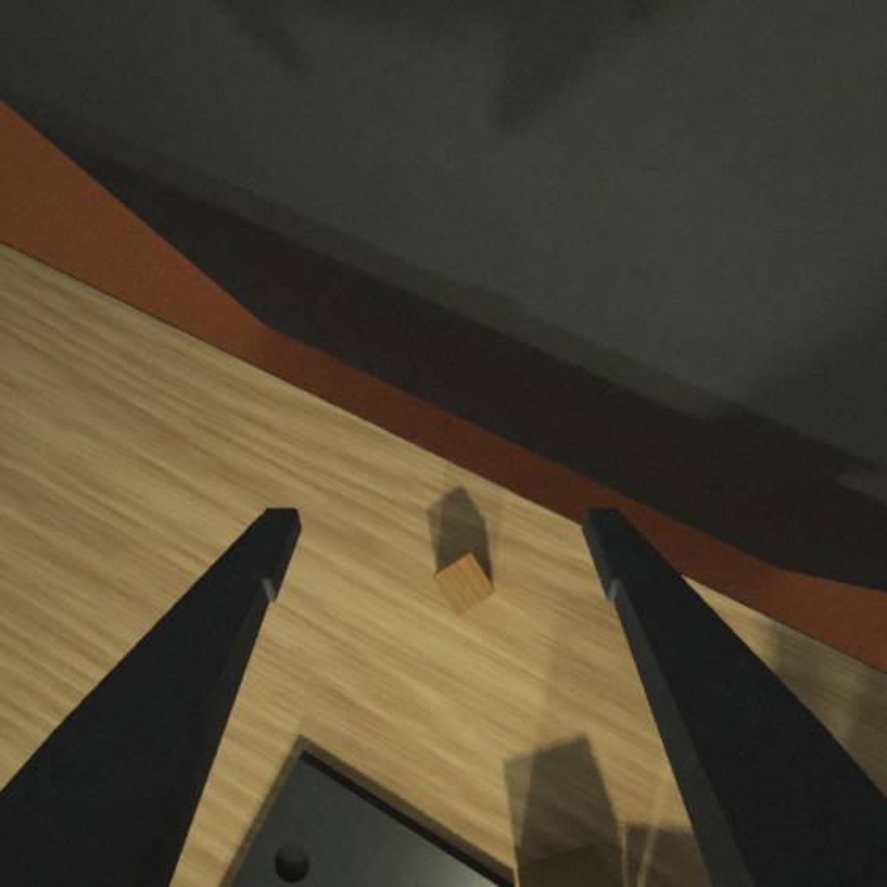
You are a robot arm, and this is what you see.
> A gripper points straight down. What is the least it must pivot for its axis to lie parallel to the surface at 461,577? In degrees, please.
90
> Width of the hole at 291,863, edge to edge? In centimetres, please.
2.3
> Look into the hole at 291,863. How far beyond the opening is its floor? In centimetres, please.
0.7
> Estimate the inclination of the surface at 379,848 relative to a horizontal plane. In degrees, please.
0
